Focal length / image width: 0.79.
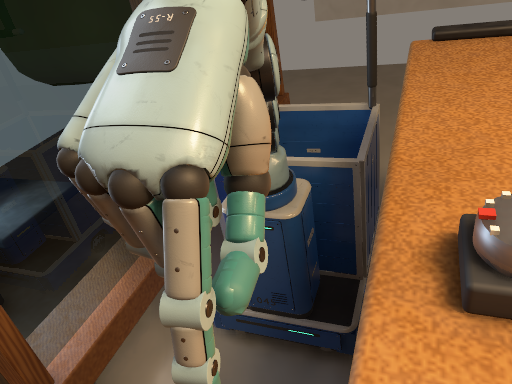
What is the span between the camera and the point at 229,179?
8.80 inches

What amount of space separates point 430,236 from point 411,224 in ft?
0.085

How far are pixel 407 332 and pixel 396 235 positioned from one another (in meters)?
0.123

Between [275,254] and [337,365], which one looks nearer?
[275,254]

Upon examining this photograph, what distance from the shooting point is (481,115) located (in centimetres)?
62.5

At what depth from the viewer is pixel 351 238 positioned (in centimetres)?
141.5

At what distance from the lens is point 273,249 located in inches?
48.87

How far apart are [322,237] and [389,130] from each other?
1704 millimetres

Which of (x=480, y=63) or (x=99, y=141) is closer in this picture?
(x=99, y=141)

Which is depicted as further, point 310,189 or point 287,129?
point 287,129

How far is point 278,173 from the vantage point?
1.156m

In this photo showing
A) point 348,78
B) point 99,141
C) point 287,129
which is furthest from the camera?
point 348,78

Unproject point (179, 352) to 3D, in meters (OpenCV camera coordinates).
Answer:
(-0.033, 0.069, 0.175)

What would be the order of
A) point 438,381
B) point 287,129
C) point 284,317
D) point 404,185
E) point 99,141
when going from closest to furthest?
point 99,141 < point 438,381 < point 404,185 < point 284,317 < point 287,129

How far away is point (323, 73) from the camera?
4.220m

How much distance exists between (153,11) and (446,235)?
35.0 cm

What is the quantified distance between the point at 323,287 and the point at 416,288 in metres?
1.174

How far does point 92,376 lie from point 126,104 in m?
1.541

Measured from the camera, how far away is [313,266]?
1363mm

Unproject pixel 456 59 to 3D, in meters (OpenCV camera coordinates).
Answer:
(0.424, -0.280, 0.859)

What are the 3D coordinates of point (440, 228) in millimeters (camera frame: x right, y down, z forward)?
(193, 38, 424)

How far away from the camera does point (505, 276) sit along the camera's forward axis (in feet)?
1.036

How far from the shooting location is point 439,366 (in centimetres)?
29.9
